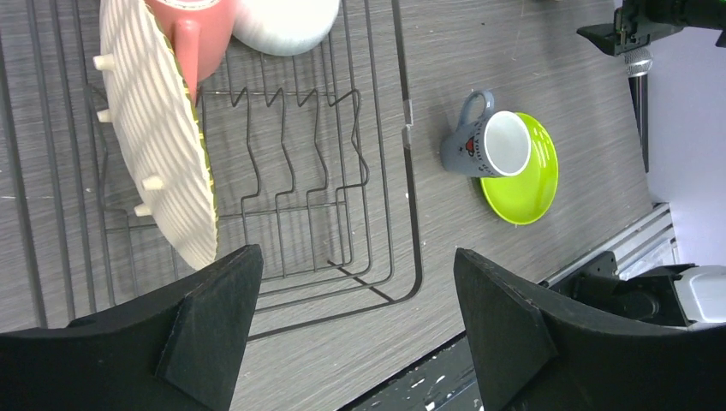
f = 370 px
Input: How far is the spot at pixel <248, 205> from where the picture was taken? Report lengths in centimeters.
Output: Along the camera's viewing axis, the spot at pixel <248, 205> is 35.3 centimeters out.
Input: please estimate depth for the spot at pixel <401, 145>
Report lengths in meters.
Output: The spot at pixel <401, 145> has a depth from the camera of 0.432 meters.
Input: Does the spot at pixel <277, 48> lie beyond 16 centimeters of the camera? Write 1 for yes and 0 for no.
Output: 1
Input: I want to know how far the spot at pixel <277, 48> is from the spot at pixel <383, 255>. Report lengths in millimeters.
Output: As the crow flies, the spot at pixel <277, 48> to the spot at pixel <383, 255> is 238 millimeters.
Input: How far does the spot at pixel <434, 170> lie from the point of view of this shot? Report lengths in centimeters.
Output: The distance between the lens and the spot at pixel <434, 170> is 45.4 centimeters.
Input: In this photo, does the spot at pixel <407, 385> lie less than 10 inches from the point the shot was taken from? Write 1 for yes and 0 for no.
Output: 0
